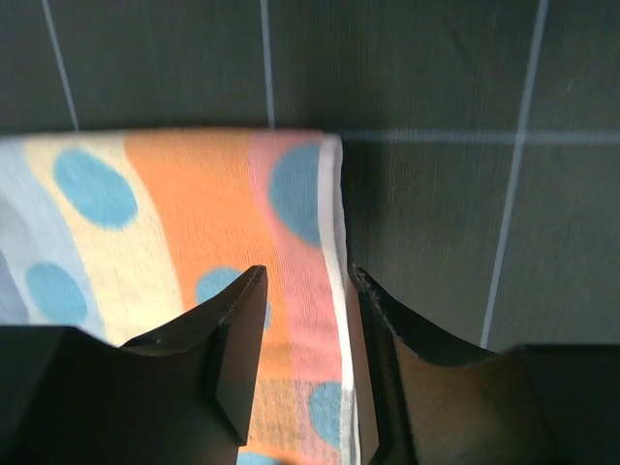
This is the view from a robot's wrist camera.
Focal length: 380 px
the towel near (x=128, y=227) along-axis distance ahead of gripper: 4.9 cm
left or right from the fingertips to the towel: Left
